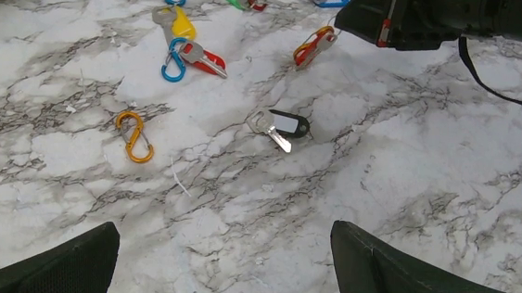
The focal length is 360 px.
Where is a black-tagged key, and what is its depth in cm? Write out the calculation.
Pixel: (291, 126)
Edges: (275, 122), (308, 129)
Size in the image = √((308 − 275)² + (129 − 122)²) = 34 px
True size ≈ 3.3 cm
Depth = focal length × true size / size in the image = 360 × 3.3 / 34 = 34.9 cm
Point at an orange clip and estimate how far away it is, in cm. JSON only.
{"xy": [126, 114], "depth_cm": 33.0}
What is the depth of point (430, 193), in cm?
37.6
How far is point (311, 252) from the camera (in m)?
0.327
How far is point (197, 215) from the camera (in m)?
0.317
